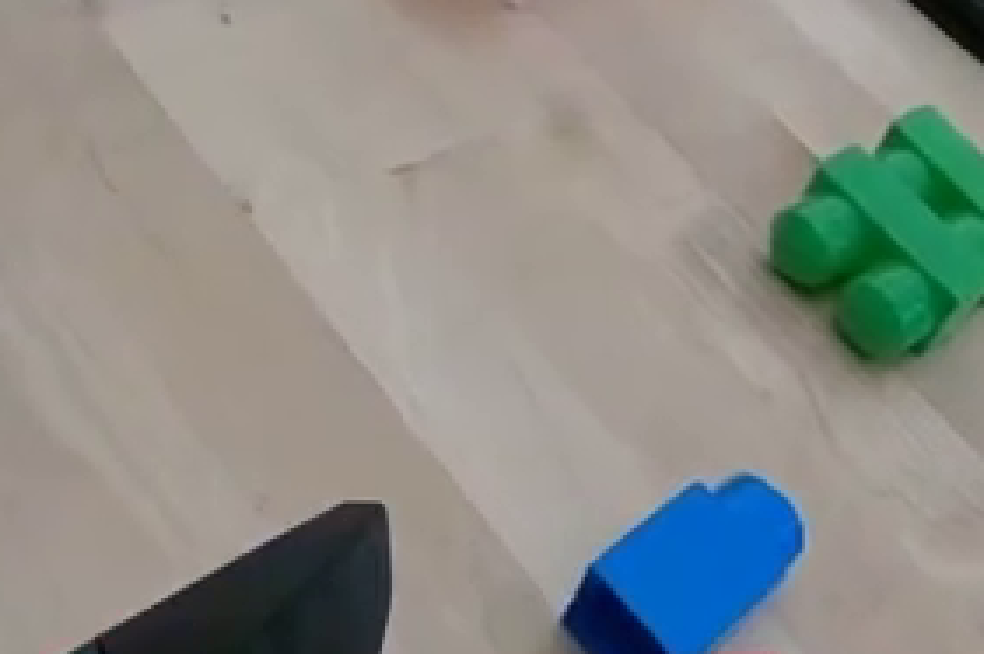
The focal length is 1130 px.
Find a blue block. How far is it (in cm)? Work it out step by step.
Position in the image: (684, 575)
Opposite edges: (637, 526), (736, 625)
Size in the image = sqrt((736 - 637)^2 + (625 - 526)^2) = 140 px
Actual size ≈ 3.2 cm
Depth = focal length * actual size / size in the image = 1130 * 3.2 / 140 = 25.8 cm
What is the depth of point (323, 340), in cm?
31.3
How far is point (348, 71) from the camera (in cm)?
37.8
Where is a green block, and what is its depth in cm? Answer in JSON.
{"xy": [908, 232], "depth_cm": 35.3}
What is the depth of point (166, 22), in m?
0.370
